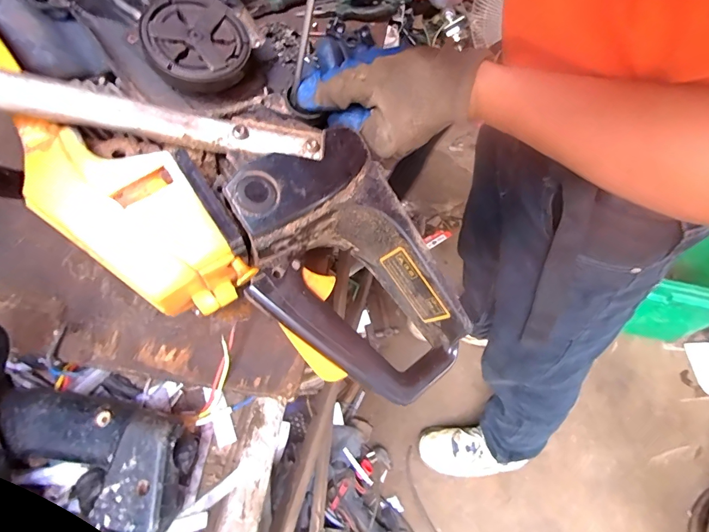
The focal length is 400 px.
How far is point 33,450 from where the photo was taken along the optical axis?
0.927 feet

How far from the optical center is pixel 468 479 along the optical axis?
1006mm

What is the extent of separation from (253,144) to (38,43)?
15.8 centimetres

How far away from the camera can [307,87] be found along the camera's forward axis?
280mm

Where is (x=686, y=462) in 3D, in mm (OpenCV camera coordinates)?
(857, 505, 1012)

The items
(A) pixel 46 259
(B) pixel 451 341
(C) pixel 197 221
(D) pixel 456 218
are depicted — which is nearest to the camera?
(C) pixel 197 221

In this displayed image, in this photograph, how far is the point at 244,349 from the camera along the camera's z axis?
34.0 centimetres

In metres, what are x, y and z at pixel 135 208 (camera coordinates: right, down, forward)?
(-0.128, -0.034, 0.238)

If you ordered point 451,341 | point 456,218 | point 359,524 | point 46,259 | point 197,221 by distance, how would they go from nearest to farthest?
point 197,221
point 451,341
point 46,259
point 359,524
point 456,218

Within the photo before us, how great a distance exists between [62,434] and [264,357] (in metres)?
0.141

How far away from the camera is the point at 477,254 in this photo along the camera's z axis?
2.574ft

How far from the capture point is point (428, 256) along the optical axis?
29.0 cm

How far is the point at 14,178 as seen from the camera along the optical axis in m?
0.336

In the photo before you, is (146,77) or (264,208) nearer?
(264,208)

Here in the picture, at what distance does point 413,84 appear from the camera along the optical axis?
0.888 feet

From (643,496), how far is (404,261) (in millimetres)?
1114

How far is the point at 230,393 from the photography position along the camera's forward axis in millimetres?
329

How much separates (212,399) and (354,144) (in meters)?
0.226

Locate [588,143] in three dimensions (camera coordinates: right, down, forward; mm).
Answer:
(164, -86, 269)

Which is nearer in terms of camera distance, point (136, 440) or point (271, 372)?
point (136, 440)

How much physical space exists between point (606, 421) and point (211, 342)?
1.139m

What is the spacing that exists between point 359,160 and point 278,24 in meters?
0.427

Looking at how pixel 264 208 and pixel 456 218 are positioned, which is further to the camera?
pixel 456 218
